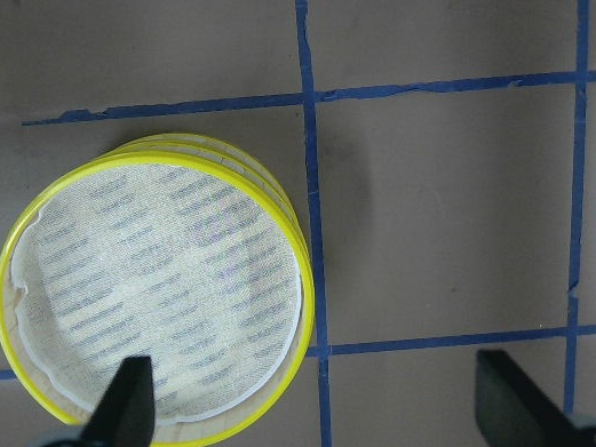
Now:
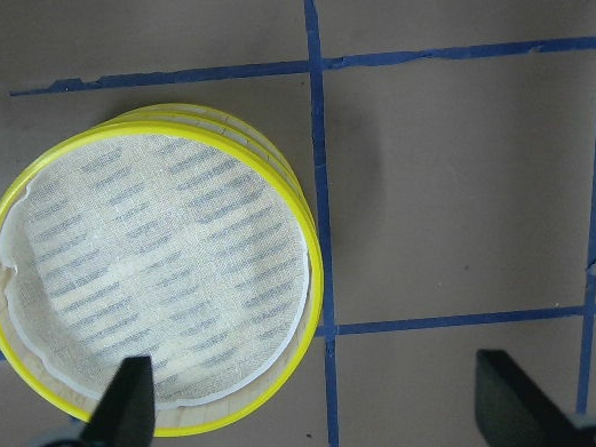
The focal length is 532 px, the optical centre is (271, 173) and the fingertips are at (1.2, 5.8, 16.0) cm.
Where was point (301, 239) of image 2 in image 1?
[294, 262]
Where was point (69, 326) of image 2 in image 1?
[74, 344]
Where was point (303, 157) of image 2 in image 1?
[297, 184]
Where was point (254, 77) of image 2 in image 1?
[251, 108]
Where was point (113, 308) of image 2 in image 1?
[117, 327]
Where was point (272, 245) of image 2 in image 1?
[267, 267]
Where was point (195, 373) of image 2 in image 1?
[193, 390]
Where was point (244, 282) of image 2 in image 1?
[240, 303]
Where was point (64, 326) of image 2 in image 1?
[70, 344]
